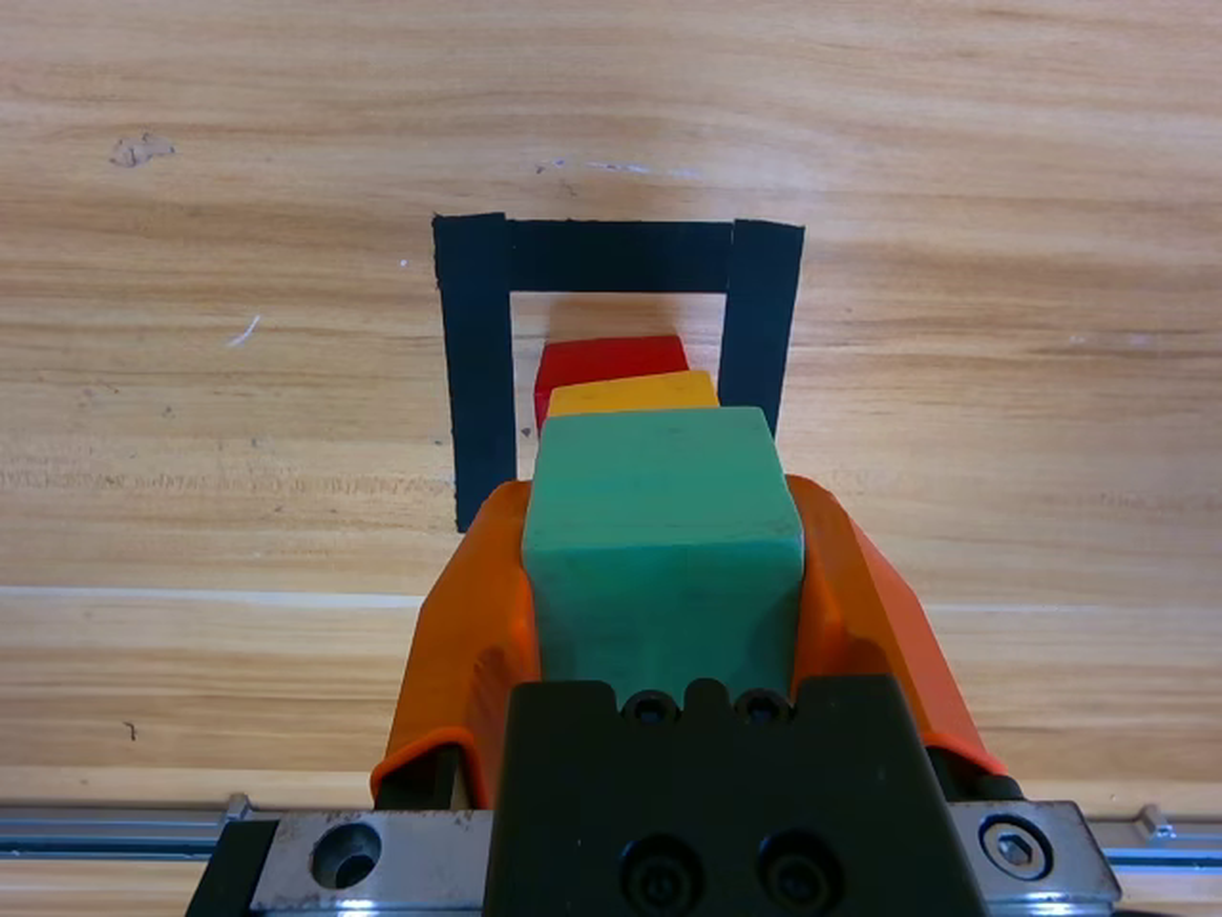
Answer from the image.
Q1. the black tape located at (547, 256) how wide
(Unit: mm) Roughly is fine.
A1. 19

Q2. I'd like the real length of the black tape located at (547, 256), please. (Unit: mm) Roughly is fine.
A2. 61

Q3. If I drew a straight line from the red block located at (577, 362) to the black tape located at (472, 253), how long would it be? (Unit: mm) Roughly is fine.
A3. 43

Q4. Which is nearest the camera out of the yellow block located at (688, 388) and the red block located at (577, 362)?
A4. yellow block

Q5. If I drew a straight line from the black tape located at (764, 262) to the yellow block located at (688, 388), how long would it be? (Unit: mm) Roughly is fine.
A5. 68

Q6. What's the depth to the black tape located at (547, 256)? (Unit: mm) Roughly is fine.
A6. 212

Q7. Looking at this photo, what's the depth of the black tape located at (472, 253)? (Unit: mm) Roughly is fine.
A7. 211

